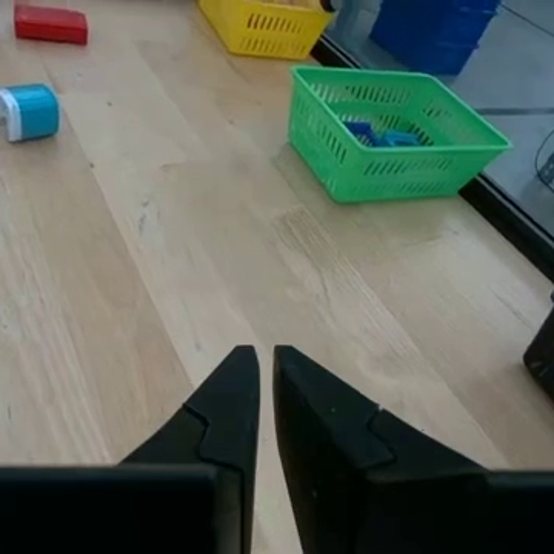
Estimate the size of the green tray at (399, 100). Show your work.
True size ~ 16.8 cm
Edges: (290, 132), (510, 146)
Size in the image = sqrt((510 - 290)**2 + (146 - 132)**2) = 220 px
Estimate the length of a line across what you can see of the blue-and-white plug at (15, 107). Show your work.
True size ~ 3.4 cm
Edges: (14, 87), (18, 140)
Size in the image = sqrt((18 - 14)**2 + (140 - 87)**2) = 53 px
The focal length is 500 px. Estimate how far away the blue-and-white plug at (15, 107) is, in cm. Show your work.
Distance from the camera = focal length * true size / size in the image = 500 * 3.4 / 53 = 32.1 cm
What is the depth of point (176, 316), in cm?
26.9
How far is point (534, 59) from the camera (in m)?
3.49
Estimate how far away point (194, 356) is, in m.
0.26
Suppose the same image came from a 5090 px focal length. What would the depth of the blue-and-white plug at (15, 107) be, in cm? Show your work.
Distance from the camera = focal length * true size / size in the image = 5090 * 3.4 / 53 = 326.5 cm
